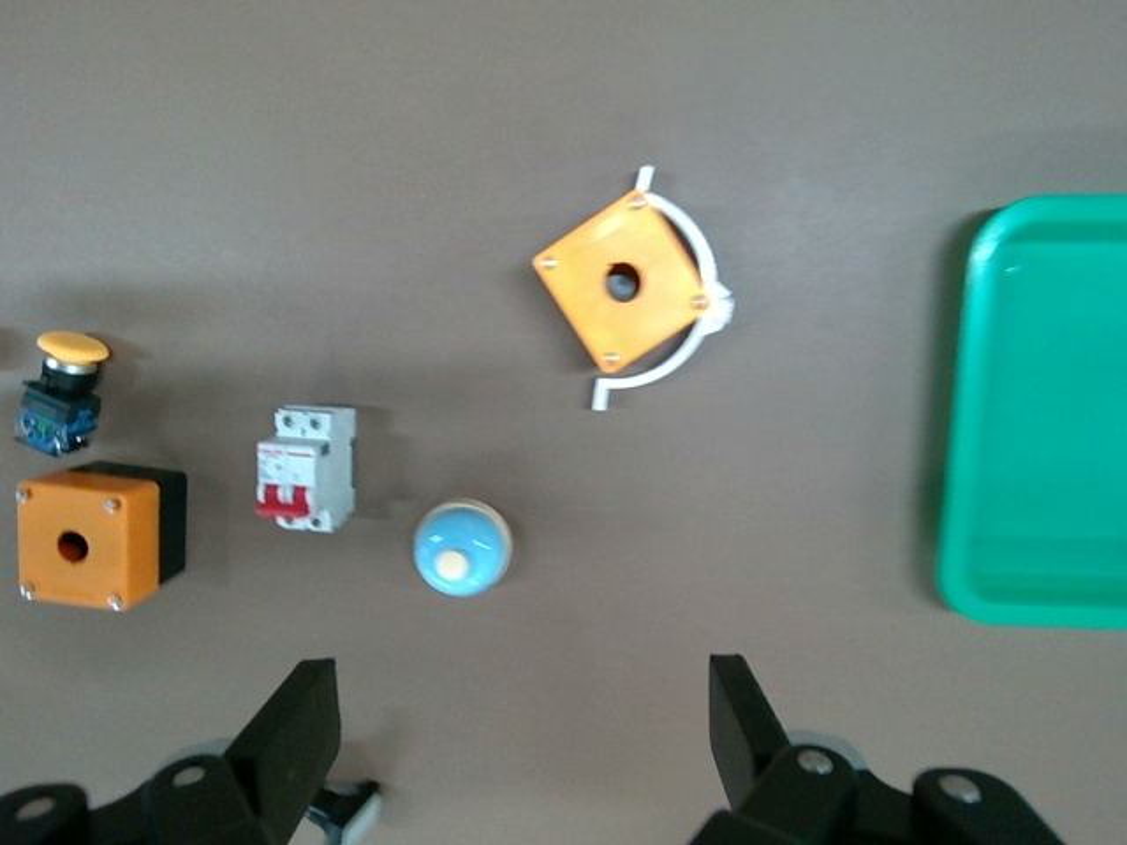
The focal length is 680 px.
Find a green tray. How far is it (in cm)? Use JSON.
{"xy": [1034, 506], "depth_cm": 44.1}
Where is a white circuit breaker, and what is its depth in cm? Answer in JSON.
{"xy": [307, 493], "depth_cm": 40.8}
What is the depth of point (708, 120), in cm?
41.6
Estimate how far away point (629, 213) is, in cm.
37.0
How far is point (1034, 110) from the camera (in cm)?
40.2
